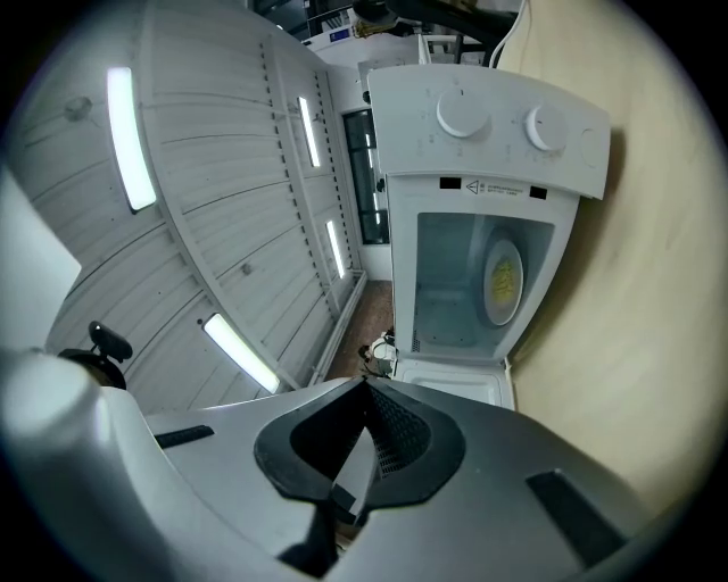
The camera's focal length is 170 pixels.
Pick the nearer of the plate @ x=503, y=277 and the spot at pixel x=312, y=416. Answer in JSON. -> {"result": "spot at pixel x=312, y=416"}
